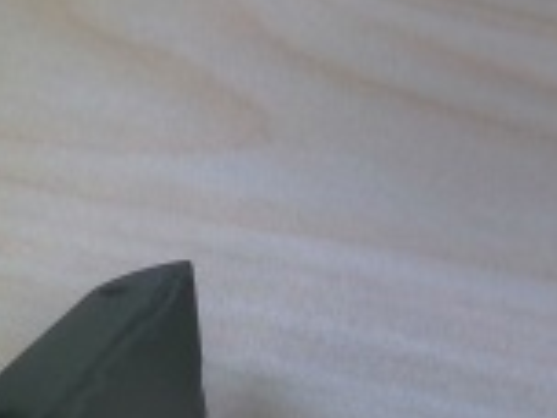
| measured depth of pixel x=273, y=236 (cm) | 12.3 |
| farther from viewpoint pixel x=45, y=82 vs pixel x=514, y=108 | pixel x=45, y=82 |
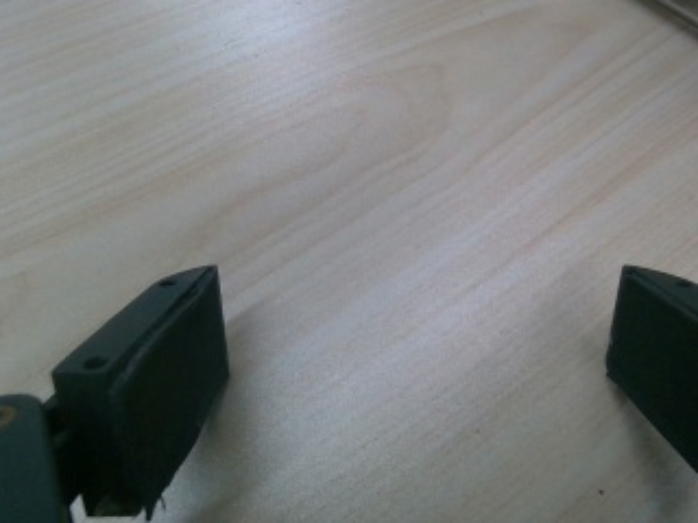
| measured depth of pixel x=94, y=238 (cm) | 12.6 |
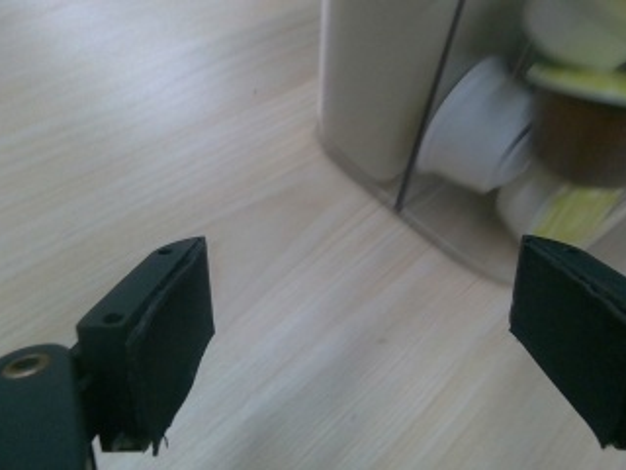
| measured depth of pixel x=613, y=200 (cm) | 13.9 |
